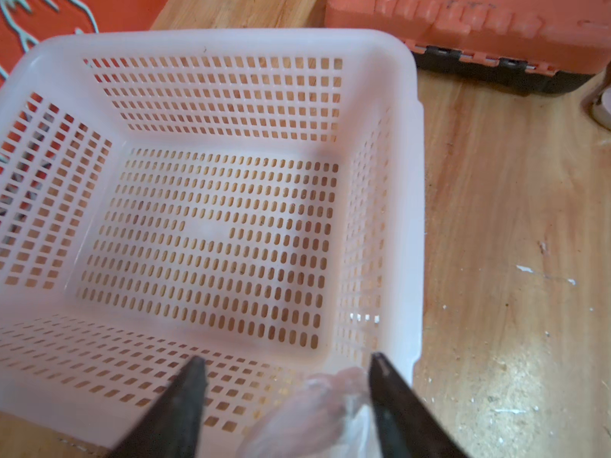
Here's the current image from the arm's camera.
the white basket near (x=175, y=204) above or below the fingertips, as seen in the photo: above
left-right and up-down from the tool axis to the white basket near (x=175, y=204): 5 inches to the left, 1 inch down
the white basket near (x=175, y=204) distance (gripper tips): 9 inches
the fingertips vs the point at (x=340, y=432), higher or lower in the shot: higher
